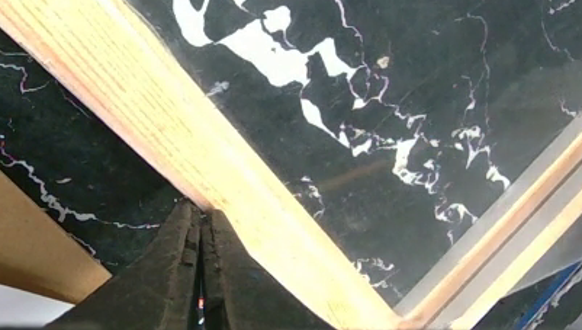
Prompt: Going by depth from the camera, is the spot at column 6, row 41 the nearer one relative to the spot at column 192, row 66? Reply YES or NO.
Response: YES.

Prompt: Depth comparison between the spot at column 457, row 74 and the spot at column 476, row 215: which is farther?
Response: The spot at column 476, row 215.

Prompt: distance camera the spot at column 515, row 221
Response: About 27.0 cm.

